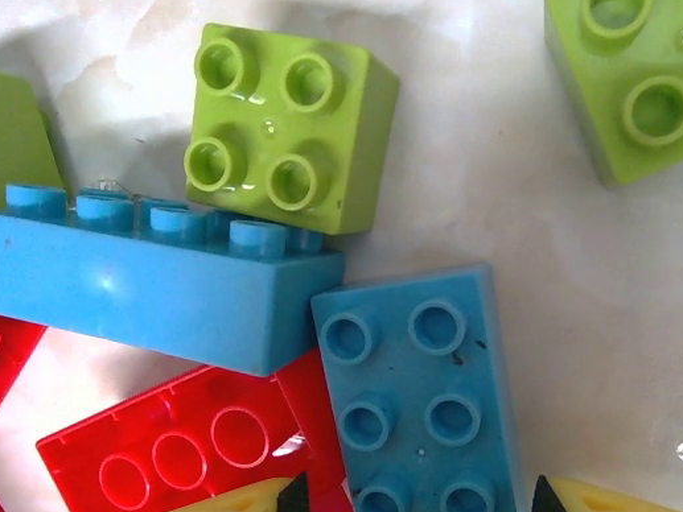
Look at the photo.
Question: If a vertical line swept across the image from right to left, which would it hit last: the square lime green brick at pixel (293, 111) or the blue lego at pixel (411, 347)?
Answer: the square lime green brick

Question: If the image were flipped left-to-right, on which side of the square lime green brick at pixel (293, 111) would the blue lego at pixel (411, 347) be, right or left?
Answer: left

